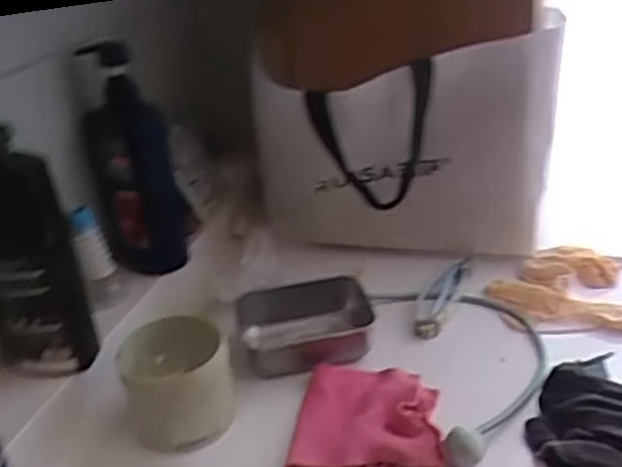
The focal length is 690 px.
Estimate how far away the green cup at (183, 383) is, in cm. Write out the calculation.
Endpoints: (175, 315), (175, 452)
Real span ≈ 12.3 cm
Apparent span = 452 - 315 = 137 px
Distance = focal length · real span / apparent span = 690 · 12.3 / 137 = 61.9 cm
